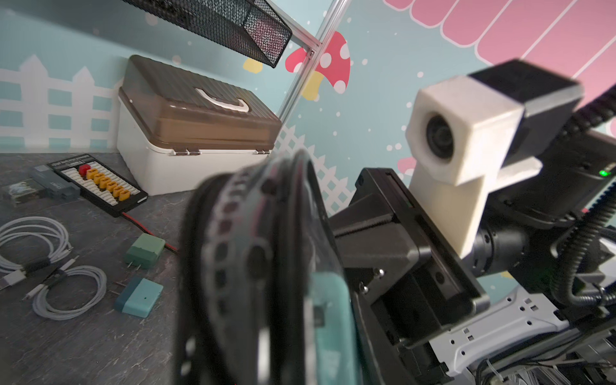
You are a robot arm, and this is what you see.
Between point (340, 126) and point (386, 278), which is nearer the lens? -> point (386, 278)
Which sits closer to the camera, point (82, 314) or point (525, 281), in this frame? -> point (525, 281)
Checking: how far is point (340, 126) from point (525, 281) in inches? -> approximately 26.3 in
